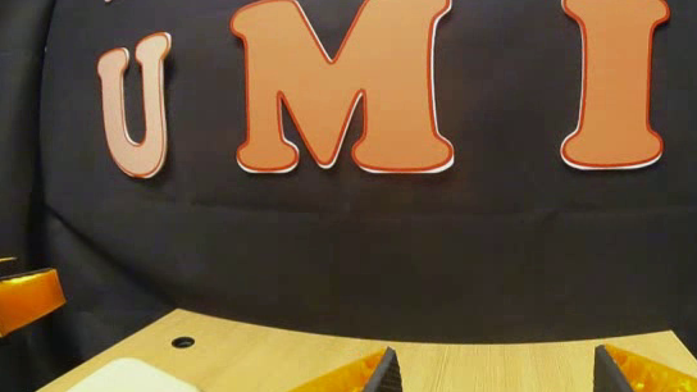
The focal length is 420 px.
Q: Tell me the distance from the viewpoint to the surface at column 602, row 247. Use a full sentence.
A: From the look of it, the surface at column 602, row 247 is 533 millimetres from the camera.
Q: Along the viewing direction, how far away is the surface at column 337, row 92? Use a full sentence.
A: From the viewpoint of this photo, the surface at column 337, row 92 is 589 millimetres away.
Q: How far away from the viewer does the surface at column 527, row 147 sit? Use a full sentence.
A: The camera sees the surface at column 527, row 147 at a depth of 526 millimetres.
